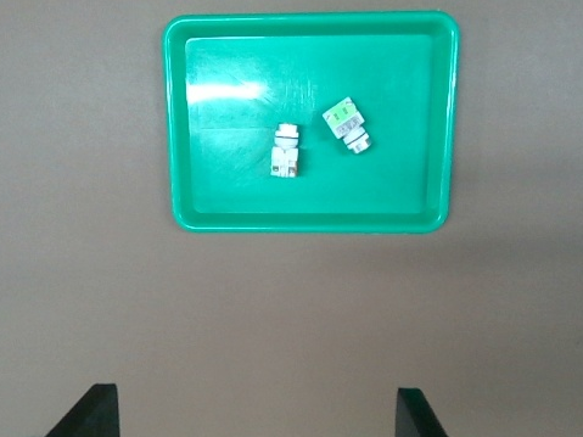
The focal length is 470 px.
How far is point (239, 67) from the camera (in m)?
0.56
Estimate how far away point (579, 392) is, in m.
0.65
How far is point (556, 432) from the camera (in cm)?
66.3
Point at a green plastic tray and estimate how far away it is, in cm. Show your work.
Location: (244, 74)
Opposite edges: (168, 122), (453, 122)
Apparent span = 453 − 168 = 285 px
Real span ≈ 33.5 cm
Depth = focal length × real span ÷ apparent span = 470 × 33.5 ÷ 285 = 55.2 cm
